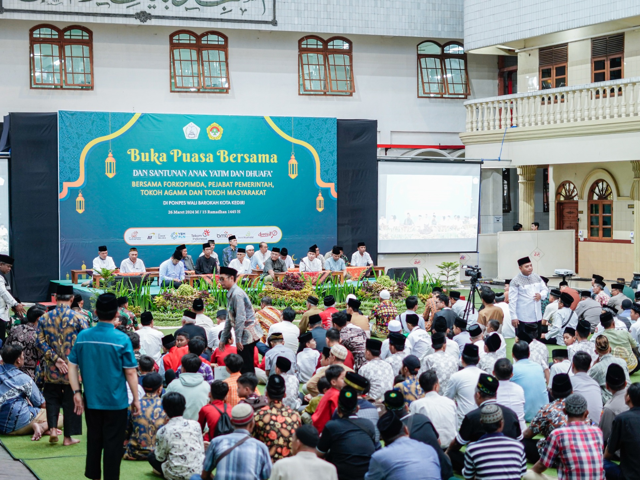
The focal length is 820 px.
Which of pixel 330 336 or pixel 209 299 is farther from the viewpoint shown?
pixel 209 299

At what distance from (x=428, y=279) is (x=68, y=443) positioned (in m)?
9.99

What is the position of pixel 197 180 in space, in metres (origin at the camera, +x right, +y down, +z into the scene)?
(-2.45, -1.20, 16.39)

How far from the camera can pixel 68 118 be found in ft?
50.1

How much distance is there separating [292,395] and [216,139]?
10.2 m

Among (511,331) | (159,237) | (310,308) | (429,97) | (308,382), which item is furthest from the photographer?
(429,97)

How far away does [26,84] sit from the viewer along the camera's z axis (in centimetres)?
1782

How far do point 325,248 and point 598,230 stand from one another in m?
6.79

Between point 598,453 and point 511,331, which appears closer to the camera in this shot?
point 598,453

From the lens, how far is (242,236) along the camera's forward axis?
16869mm

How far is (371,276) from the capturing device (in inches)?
612

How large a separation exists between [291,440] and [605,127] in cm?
1359

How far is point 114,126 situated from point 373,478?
1234 cm

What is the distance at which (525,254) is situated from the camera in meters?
18.4

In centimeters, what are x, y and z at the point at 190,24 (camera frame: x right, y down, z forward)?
(-292, -486, 1849)

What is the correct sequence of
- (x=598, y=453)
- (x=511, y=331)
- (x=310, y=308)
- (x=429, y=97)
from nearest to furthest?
(x=598, y=453) → (x=310, y=308) → (x=511, y=331) → (x=429, y=97)

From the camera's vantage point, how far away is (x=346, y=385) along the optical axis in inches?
230

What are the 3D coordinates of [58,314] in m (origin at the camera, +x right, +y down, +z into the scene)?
(-2.06, 0.59, 6.43)

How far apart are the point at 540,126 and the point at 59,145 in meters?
10.2

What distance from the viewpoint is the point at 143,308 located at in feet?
42.3

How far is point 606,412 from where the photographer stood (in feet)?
20.7

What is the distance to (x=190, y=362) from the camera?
21.3 feet

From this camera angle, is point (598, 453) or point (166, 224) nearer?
point (598, 453)
